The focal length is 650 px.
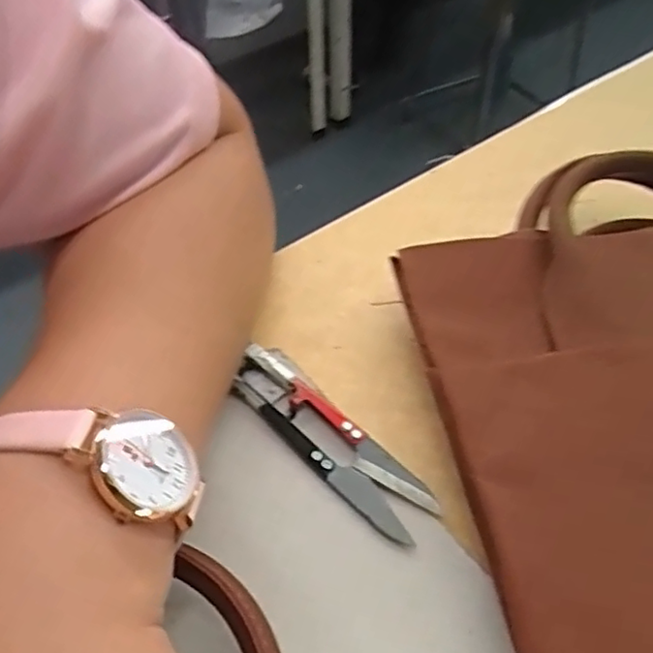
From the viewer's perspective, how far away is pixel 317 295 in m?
0.303

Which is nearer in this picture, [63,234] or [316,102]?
[63,234]

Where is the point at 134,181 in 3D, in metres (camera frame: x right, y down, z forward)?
(-0.067, -0.051, 0.227)

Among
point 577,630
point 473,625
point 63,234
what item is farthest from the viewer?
point 63,234

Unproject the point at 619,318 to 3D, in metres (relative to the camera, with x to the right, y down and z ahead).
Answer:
(0.110, -0.003, 0.244)

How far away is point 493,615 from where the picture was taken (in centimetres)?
20.5

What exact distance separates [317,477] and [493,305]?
97mm

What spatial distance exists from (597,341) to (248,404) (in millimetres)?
134

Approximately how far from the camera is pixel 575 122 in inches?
18.09

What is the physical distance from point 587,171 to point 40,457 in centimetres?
26.4

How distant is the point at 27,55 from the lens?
0.177 m

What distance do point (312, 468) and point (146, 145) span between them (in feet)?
0.424

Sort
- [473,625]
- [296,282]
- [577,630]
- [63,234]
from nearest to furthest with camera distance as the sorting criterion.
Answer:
[577,630] → [473,625] → [63,234] → [296,282]

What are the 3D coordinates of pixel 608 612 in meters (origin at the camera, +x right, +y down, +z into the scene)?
(0.081, 0.082, 0.185)

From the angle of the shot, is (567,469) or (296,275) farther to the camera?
(296,275)

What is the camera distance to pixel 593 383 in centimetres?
22.7

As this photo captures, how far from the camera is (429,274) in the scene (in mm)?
273

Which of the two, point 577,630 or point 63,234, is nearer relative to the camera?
point 577,630

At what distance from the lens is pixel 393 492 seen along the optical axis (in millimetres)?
232

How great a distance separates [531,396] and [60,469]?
15.3 cm

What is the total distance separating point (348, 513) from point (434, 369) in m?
0.061

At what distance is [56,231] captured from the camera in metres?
0.224

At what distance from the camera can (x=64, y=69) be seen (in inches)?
7.47
